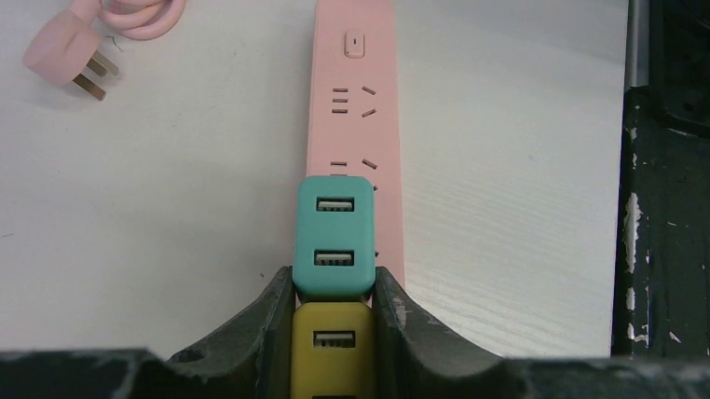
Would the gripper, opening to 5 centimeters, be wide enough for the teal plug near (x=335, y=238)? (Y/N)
Y.
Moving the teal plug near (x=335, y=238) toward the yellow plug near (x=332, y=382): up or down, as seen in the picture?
Down.
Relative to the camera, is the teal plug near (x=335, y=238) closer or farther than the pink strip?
Closer.
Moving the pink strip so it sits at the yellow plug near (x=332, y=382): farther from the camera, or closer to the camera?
Closer.
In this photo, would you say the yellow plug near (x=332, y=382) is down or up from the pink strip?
Down.
